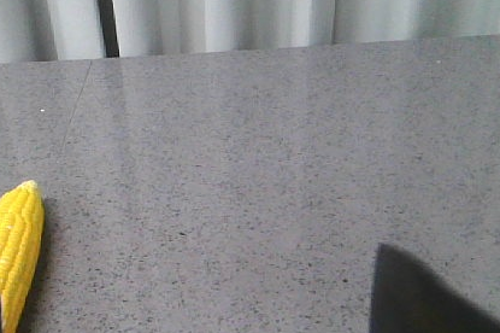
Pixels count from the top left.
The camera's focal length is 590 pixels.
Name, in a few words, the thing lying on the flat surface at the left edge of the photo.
a yellow ear of corn

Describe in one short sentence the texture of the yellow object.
It is covered in rows of small bumps that look like kernels.

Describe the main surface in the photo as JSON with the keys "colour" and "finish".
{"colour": "grey", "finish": "speckled"}

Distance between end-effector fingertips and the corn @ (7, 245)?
30.6 cm

